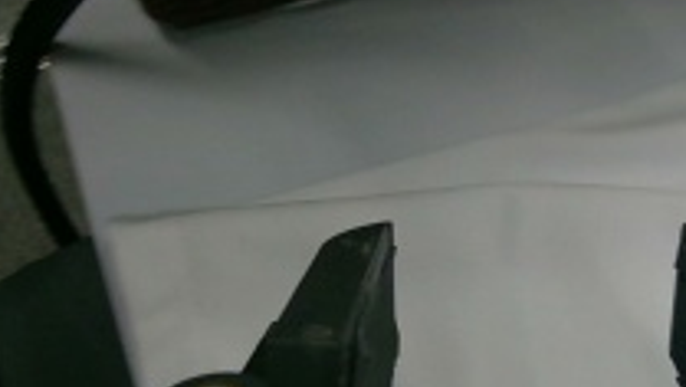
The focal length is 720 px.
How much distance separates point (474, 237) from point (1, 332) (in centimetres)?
20.6

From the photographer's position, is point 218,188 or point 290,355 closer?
point 290,355

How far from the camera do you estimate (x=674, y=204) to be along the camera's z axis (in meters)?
0.192

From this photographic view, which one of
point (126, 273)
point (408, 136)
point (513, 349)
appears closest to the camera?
point (513, 349)

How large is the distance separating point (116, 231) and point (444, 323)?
0.301ft

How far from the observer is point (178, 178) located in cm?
21.5

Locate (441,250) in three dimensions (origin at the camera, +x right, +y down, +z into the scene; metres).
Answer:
(0.027, 0.015, 0.190)

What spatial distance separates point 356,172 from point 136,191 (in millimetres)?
61

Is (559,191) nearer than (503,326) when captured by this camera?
No

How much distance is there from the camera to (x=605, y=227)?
0.189 m

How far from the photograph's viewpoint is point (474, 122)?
0.220 meters

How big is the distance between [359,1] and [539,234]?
0.384 ft

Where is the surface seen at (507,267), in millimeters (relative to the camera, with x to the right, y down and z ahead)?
(43, 19, 184)

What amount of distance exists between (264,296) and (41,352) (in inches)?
5.79

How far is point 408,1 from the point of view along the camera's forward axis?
261 mm

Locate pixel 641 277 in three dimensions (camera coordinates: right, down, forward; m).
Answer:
(0.079, 0.022, 0.178)

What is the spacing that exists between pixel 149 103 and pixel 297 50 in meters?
0.049

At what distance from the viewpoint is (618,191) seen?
0.197m

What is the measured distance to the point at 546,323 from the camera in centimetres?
17.2

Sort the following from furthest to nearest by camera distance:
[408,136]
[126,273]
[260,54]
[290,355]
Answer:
[260,54] > [408,136] > [126,273] > [290,355]

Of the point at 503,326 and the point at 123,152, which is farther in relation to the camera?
the point at 123,152

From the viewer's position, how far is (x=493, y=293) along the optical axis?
179 millimetres

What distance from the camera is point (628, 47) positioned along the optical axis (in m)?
0.239
